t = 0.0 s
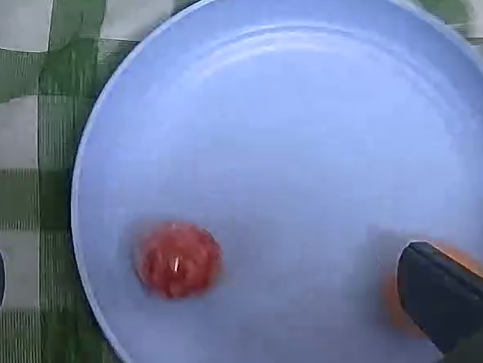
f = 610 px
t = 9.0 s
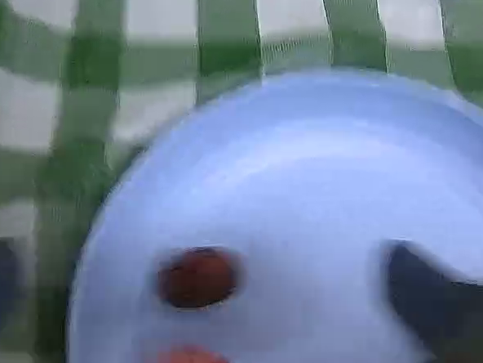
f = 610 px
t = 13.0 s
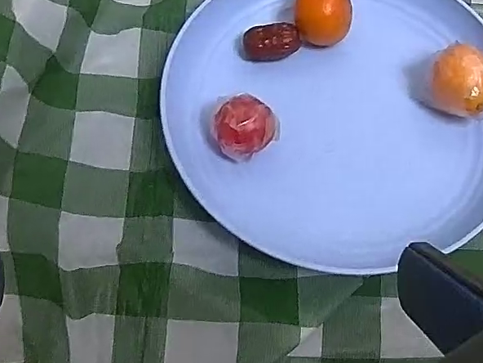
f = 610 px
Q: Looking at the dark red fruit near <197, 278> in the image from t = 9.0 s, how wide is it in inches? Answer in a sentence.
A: I'd put it at 1.1 inches.
